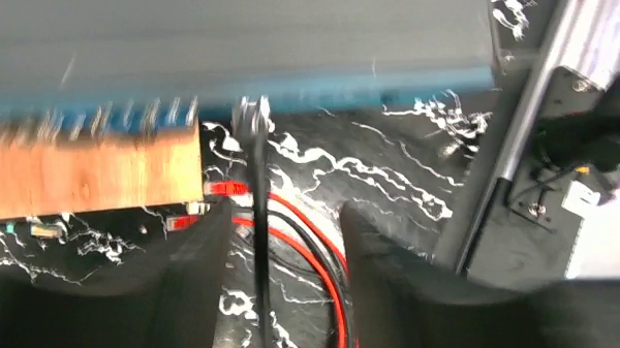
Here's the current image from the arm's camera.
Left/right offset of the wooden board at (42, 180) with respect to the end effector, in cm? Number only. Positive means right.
-23.1
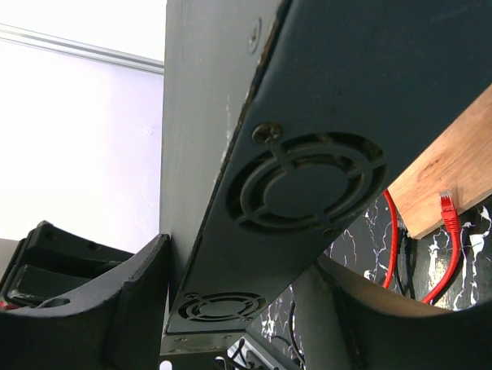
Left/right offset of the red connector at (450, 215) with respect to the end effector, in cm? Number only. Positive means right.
+22.0
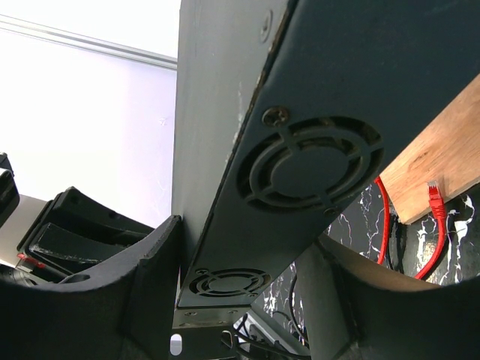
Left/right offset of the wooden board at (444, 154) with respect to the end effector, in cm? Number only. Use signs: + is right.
+23.2
